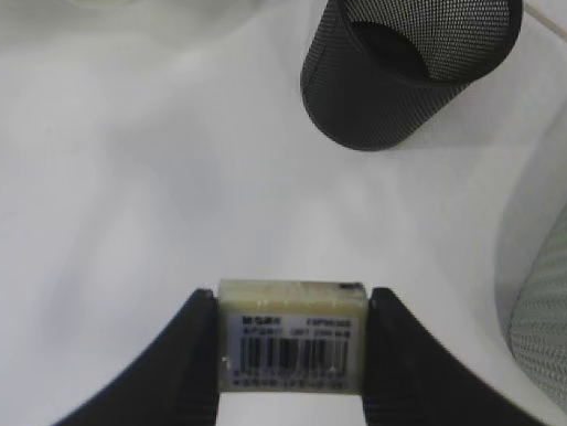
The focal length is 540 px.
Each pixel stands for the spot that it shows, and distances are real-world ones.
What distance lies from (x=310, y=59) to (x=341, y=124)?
3.9 centimetres

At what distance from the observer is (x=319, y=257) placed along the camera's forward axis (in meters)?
0.306

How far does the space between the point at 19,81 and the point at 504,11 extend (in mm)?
254

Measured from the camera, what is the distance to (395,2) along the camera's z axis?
300 mm

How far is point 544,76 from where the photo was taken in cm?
34.5

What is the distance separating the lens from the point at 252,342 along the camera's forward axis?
114mm

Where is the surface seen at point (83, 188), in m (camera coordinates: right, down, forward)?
(-0.109, -0.014, 0.297)

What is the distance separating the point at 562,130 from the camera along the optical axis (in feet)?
1.115

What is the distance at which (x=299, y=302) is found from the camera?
0.371 feet

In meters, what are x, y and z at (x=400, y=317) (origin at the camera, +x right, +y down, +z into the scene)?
(0.022, 0.019, 0.102)

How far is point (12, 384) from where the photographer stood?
10.86 inches

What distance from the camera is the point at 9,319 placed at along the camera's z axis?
0.922 feet

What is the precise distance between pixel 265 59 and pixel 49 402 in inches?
8.61

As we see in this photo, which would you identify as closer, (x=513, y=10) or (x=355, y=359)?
(x=355, y=359)

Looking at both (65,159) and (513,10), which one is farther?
(65,159)

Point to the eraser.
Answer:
(291, 338)

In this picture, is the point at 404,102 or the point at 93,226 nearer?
the point at 404,102
